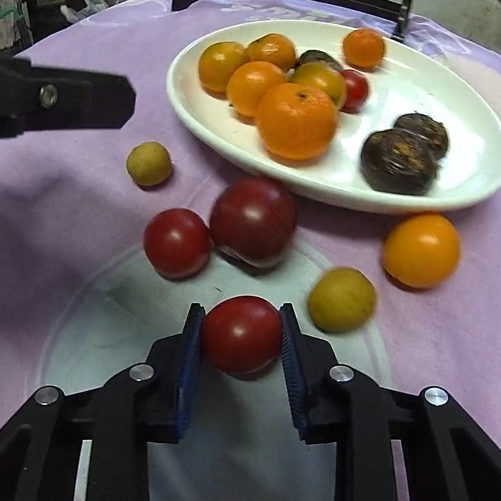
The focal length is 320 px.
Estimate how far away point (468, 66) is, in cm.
29.6
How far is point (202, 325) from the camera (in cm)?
11.1
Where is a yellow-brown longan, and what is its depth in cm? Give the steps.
Position in the image: (342, 299)
Endpoints: (321, 330), (363, 273)
Size in the image = √((363 - 321)² + (330 - 273)²) = 71 px
Physical size ≈ 2.8 cm
Distance from the camera = focal length × physical size / size in the image = 320 × 2.8 / 71 = 12.6 cm
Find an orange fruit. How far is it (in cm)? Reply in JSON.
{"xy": [422, 250], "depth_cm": 12.3}
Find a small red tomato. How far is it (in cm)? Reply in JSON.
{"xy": [241, 335], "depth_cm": 10.3}
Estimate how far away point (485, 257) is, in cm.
14.9
